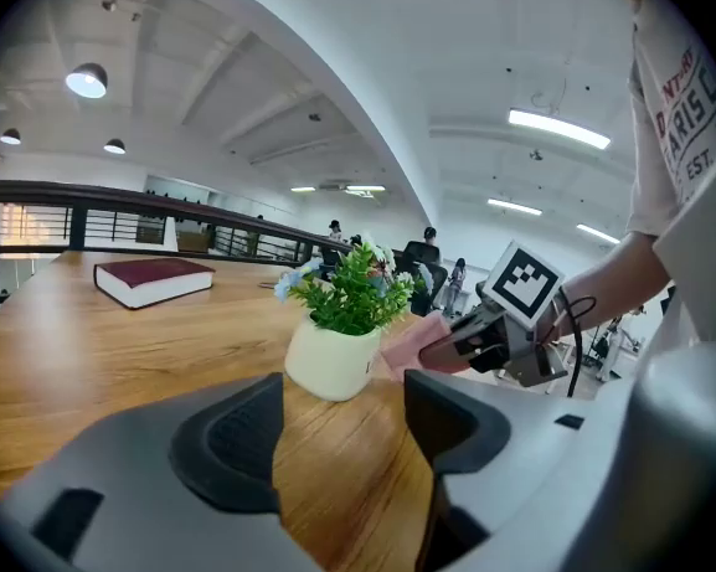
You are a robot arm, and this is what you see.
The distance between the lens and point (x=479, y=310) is 8.8 in.
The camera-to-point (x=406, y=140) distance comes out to 80.0 in.
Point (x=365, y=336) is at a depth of 7.5 in.
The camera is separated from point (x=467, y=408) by 1.9 in.
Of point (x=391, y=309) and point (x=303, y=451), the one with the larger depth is point (x=391, y=309).
